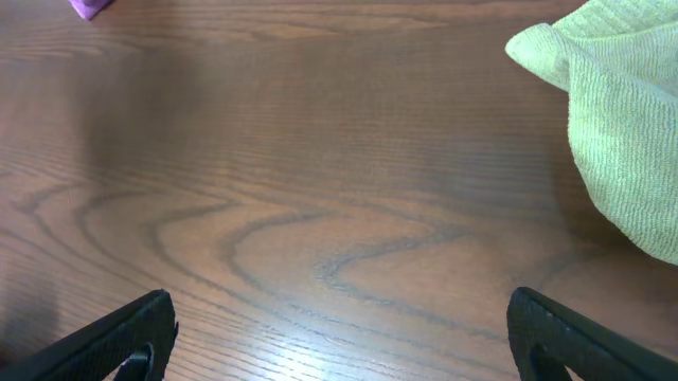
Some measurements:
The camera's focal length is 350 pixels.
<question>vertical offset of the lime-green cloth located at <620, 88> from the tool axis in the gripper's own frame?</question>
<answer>Move 1.7 inches up.</answer>
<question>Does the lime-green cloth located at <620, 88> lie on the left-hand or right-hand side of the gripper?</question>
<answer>My answer: right.</answer>
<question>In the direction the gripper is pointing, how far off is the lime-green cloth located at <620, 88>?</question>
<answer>4.7 inches in the pointing direction.</answer>
